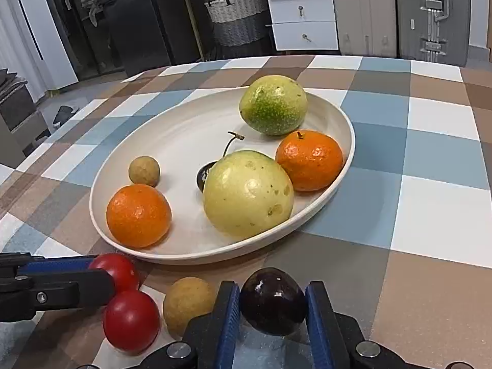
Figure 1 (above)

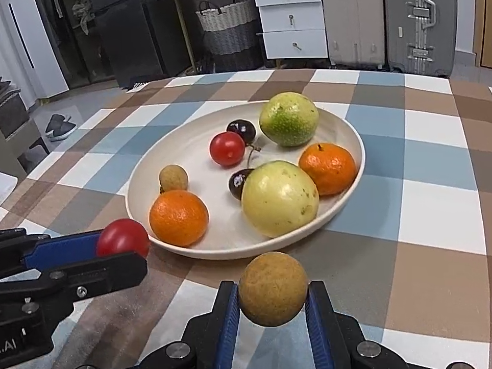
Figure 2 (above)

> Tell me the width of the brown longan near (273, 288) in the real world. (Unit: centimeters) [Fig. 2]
2.6 cm, roughly.
